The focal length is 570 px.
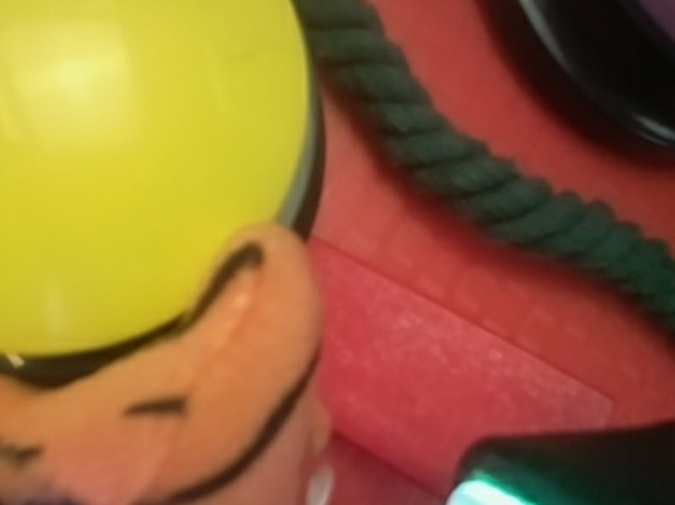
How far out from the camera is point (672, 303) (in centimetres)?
11.8

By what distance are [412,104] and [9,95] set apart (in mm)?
67

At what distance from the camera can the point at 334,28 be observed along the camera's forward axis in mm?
105

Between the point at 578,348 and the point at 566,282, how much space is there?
14mm

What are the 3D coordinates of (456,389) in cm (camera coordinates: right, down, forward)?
(2.0, 2.3, 9.8)

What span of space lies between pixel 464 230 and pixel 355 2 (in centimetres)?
4.7

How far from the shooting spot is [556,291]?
4.84 inches

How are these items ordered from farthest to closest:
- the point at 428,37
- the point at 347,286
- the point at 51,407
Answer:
the point at 428,37 > the point at 347,286 > the point at 51,407

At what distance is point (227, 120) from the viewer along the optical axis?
0.241 ft

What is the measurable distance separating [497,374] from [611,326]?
4.1 centimetres

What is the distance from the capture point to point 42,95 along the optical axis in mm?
66

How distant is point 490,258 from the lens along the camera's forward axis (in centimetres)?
11.9

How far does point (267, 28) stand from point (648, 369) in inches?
4.17

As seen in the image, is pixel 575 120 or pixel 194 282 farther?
pixel 575 120

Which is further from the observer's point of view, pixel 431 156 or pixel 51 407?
pixel 431 156

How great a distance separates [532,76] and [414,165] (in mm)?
36

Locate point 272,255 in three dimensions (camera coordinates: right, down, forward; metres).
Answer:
(-0.007, 0.000, 0.061)

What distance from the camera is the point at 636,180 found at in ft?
0.432

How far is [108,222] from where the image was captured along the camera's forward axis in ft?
0.219

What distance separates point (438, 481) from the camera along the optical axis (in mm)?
95

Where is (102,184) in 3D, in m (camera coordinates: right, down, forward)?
(-0.028, -0.009, 0.067)

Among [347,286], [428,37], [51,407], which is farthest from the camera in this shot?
[428,37]

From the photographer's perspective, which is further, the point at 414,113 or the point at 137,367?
the point at 414,113
